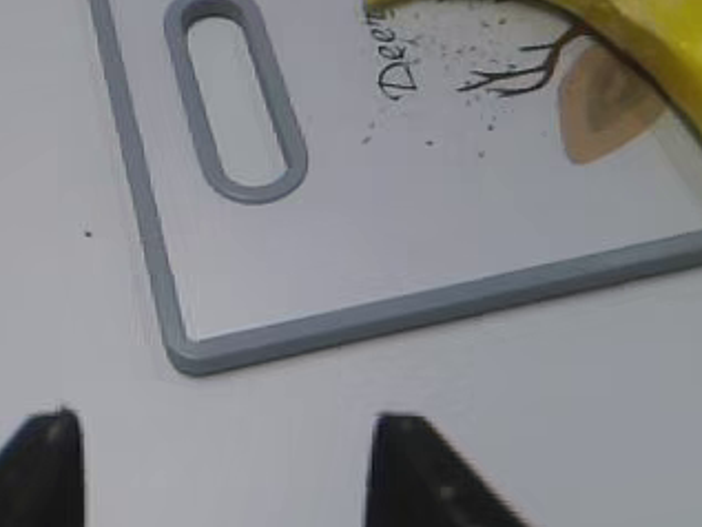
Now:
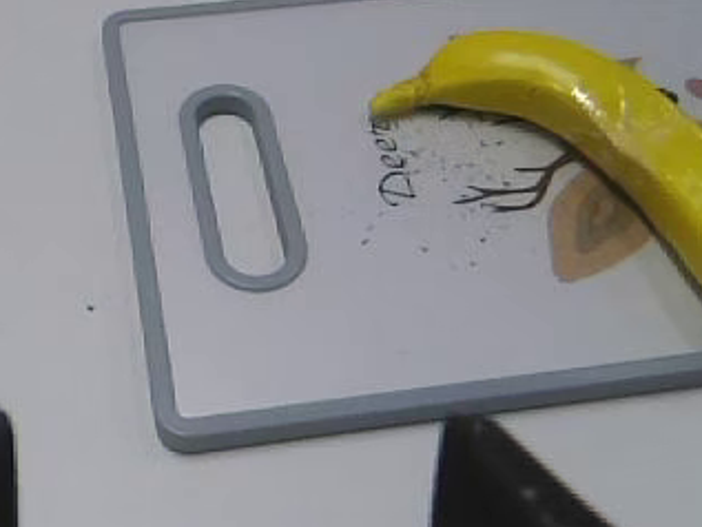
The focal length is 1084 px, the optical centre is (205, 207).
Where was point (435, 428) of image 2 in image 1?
[451, 328]
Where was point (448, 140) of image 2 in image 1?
[448, 24]
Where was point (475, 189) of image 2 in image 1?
[478, 74]
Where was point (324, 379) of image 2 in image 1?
[334, 288]
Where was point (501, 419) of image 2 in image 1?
[519, 313]
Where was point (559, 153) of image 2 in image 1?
[565, 28]
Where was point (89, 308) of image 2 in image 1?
[87, 234]
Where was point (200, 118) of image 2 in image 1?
[186, 23]
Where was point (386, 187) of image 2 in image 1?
[386, 80]
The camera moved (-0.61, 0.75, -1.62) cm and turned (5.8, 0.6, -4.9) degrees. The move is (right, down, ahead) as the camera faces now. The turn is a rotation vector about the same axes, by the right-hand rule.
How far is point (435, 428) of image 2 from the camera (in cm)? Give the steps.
In image 1: (451, 328)
Lens distortion: small
Corrected for the turn = (451, 328) rotated by (-5.8, -0.6, 4.9) degrees = (427, 461)
Shift in y = 461 - 428 = 33 px
Pixels from centre = 461 - 207 = 254 px
Depth = (focal length × move down - pixels from centre × move ahead) / shift = (1084 × 0.75 - 254 × (-1.62)) / 33 = (813 - (-411.48)) / 33 = 1224.48 / 33 = 37.1 cm
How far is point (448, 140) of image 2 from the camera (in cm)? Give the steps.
In image 1: (448, 24)
Lens distortion: small
Corrected for the turn = (448, 24) rotated by (-5.8, -0.6, 4.9) degrees = (443, 156)
Shift in y = 156 - 140 = 16 px
Pixels from centre = 156 - 207 = -51 px
Depth = (focal length × move down - pixels from centre × move ahead) / shift = (1084 × 0.75 - (-51) × (-1.62)) / 16 = (813 - 82.62) / 16 = 730.38 / 16 = 45.6 cm
